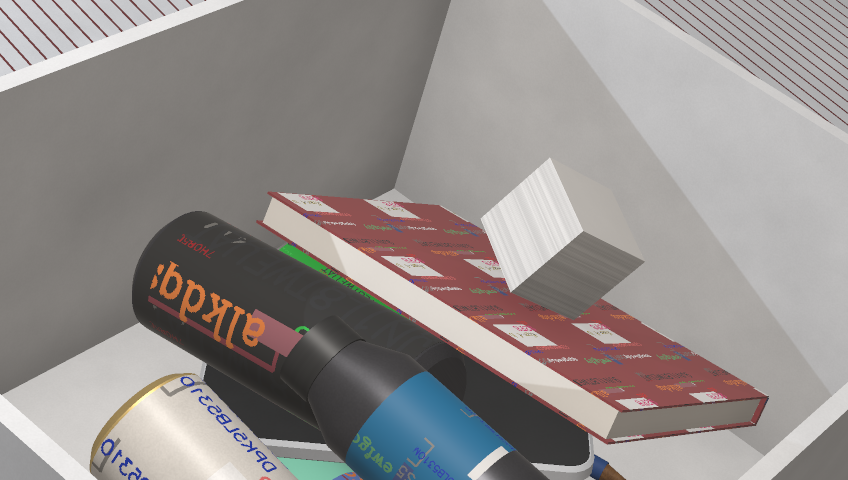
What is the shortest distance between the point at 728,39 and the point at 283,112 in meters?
0.45

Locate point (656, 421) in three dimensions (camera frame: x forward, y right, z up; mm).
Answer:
(665, 85, -66)

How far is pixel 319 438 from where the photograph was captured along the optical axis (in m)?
0.70

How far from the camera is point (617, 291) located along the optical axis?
88.7 centimetres

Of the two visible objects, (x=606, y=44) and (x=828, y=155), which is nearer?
(x=828, y=155)

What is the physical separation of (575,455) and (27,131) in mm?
243

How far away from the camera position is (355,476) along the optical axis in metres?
0.72

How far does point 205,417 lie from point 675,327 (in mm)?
295

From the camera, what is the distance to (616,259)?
702mm

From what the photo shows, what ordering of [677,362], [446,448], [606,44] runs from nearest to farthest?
[446,448], [677,362], [606,44]

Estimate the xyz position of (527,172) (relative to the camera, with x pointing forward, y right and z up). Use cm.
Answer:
(89.6, 5.1, 3.3)

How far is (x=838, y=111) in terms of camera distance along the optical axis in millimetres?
1144

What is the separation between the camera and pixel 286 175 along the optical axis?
33.82 inches

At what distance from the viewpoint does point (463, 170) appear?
0.92m

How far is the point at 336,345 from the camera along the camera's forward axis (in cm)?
63.2

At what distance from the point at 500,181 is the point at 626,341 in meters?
0.20

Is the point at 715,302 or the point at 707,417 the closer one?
the point at 707,417
